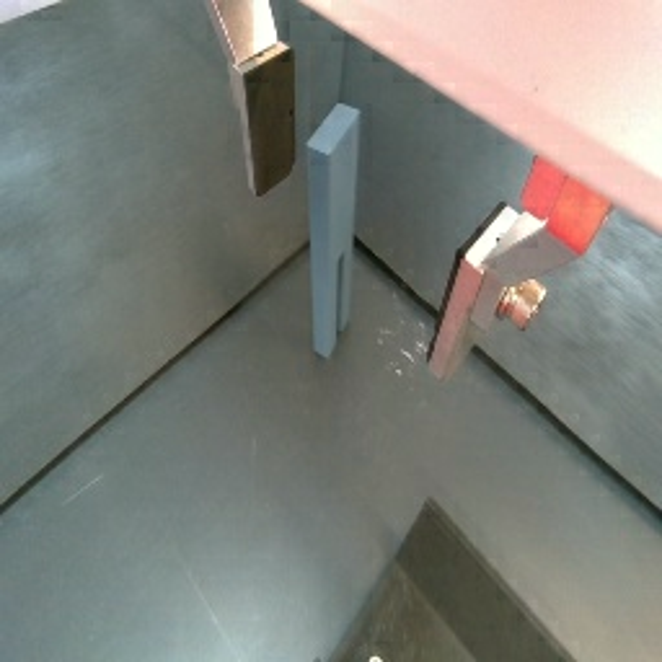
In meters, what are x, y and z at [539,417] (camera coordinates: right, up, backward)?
(0.172, -0.050, -0.321)

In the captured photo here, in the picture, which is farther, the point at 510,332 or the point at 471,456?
the point at 510,332

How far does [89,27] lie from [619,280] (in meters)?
0.415

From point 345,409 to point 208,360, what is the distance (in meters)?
0.121

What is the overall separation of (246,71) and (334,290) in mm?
202

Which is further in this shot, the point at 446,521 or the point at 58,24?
the point at 58,24

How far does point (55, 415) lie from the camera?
296mm

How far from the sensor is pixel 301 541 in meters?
0.278

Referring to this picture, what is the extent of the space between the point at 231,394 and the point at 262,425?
0.034 meters

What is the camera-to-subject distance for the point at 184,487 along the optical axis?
0.295 meters

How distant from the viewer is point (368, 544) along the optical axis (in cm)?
27.7

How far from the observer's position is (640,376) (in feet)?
0.935

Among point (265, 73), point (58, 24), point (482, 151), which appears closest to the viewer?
point (265, 73)

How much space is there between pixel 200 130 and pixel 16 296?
6.57 inches

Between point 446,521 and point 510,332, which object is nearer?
point 446,521

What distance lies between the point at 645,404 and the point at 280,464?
0.263m

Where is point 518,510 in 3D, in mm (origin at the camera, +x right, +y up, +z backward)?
(140, -95, -288)

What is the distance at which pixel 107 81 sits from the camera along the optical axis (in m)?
0.304

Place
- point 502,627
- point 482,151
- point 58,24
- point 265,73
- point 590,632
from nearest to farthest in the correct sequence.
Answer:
point 265,73 < point 502,627 < point 590,632 < point 58,24 < point 482,151

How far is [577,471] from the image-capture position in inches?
11.84

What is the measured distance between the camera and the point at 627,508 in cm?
28.8

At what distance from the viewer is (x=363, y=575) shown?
0.268m

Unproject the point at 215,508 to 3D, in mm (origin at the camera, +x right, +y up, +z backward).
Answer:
(-77, -93, -288)
